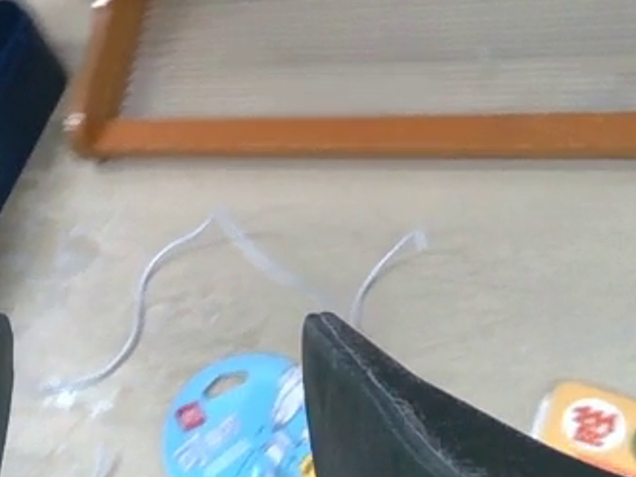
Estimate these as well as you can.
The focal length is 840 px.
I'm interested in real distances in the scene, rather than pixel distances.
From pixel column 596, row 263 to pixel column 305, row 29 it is 21.0 cm.
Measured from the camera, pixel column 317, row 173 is 44.5 cm away.
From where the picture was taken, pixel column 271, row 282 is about 41.7 cm away.
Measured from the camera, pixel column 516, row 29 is 47.1 cm away.
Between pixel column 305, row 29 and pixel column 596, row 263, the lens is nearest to pixel column 596, row 263.
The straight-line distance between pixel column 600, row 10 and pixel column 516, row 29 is 4.3 cm.
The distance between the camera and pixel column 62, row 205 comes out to 45.8 cm.
